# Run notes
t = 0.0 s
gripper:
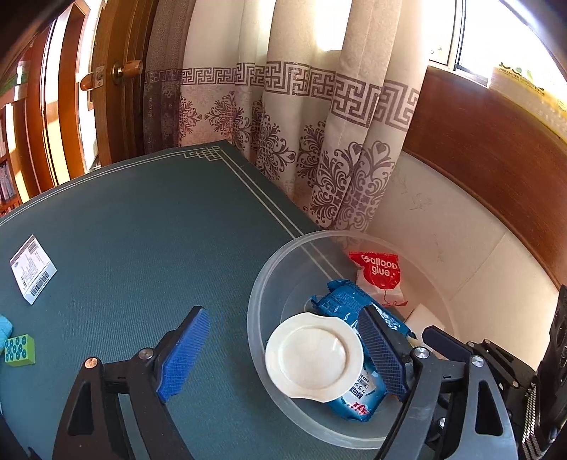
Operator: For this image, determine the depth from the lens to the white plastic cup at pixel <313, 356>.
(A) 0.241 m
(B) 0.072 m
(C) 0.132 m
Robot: (C)
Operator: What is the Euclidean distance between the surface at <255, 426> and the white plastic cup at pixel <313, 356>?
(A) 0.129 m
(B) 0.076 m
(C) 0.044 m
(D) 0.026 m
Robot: (B)
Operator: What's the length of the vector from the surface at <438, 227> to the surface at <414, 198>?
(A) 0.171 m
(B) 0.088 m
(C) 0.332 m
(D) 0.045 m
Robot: (D)
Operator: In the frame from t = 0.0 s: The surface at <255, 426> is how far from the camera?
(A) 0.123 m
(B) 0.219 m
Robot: (A)
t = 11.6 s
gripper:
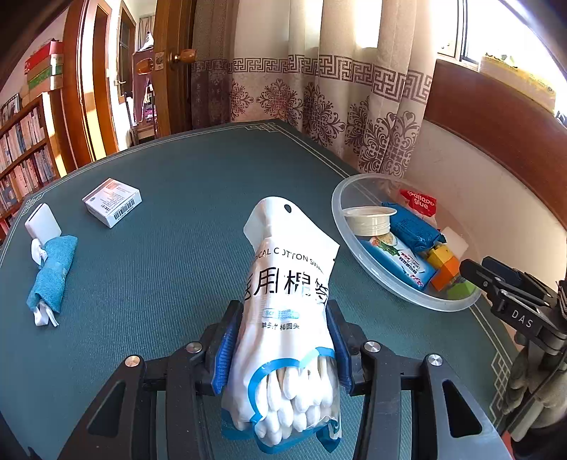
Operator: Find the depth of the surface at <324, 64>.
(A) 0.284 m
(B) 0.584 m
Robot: (A)
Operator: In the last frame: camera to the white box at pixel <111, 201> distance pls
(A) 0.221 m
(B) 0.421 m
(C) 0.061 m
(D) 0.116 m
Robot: (A)
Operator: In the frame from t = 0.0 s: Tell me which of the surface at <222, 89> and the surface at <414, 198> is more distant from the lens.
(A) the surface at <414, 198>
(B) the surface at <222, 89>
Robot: (B)
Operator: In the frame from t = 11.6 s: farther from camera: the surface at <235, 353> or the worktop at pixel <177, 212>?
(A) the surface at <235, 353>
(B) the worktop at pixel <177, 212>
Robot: (B)
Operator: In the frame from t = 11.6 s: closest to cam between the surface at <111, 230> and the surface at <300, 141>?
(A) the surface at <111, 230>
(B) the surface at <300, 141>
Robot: (A)
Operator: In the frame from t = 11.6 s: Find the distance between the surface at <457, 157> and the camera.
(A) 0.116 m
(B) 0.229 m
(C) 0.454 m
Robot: (B)
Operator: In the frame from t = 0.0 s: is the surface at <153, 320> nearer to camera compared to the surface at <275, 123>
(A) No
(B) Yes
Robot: (B)
